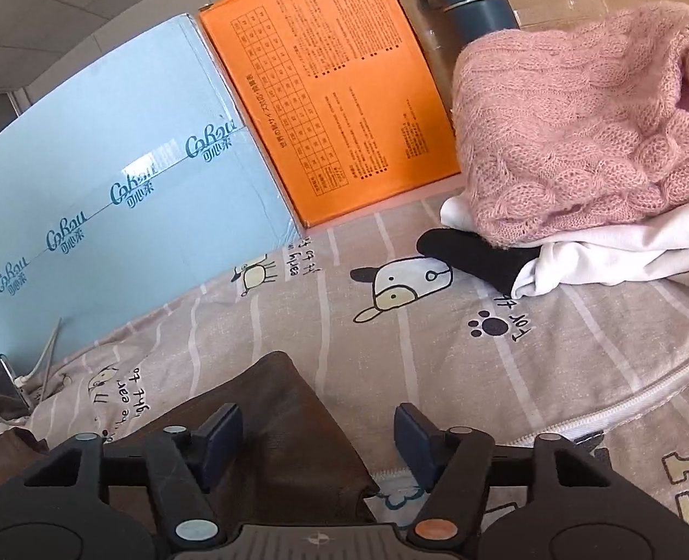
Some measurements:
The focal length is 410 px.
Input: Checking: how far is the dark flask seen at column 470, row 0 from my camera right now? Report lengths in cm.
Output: Around 29.0 centimetres.
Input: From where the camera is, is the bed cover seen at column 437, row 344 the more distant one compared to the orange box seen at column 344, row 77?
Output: No
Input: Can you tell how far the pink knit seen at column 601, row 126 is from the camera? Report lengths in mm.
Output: Its depth is about 172 millimetres.
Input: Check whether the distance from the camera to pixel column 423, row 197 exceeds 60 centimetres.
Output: No
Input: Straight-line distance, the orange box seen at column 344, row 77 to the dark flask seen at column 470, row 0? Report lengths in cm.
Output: Close to 15.8 centimetres.
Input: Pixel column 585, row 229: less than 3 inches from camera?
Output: No
